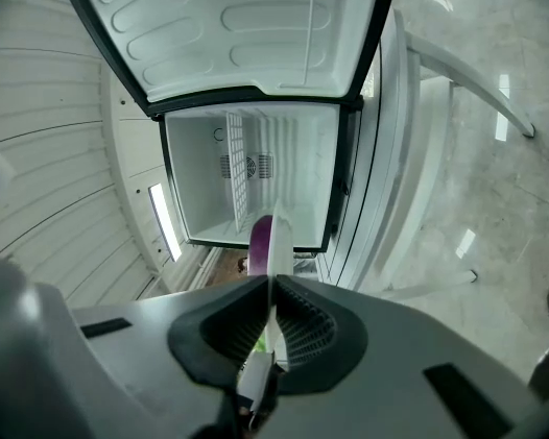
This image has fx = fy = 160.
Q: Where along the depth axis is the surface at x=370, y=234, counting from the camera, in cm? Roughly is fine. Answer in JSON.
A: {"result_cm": 30}
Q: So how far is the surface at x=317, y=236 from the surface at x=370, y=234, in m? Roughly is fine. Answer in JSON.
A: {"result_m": 0.19}
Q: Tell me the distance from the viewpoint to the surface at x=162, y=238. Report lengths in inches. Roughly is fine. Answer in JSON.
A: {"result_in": 93}
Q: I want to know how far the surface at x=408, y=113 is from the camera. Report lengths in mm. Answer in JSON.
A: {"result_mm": 175}
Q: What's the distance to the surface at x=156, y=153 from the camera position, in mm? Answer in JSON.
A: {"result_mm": 1994}
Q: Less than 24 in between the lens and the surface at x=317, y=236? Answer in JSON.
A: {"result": true}
